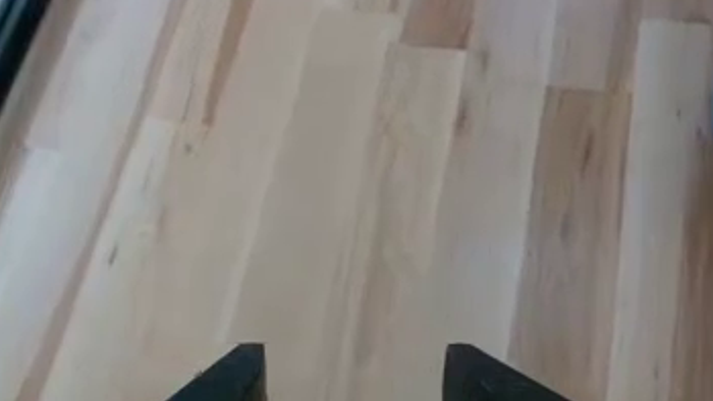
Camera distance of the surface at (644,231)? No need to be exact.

13 in

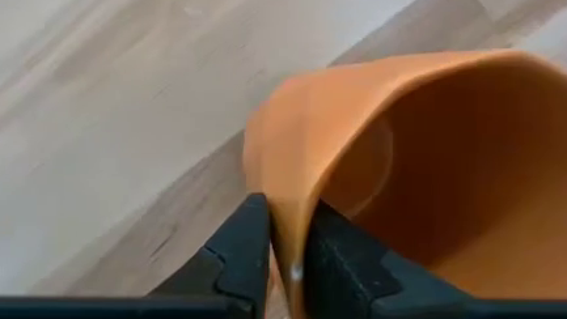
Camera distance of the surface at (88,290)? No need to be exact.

8 in

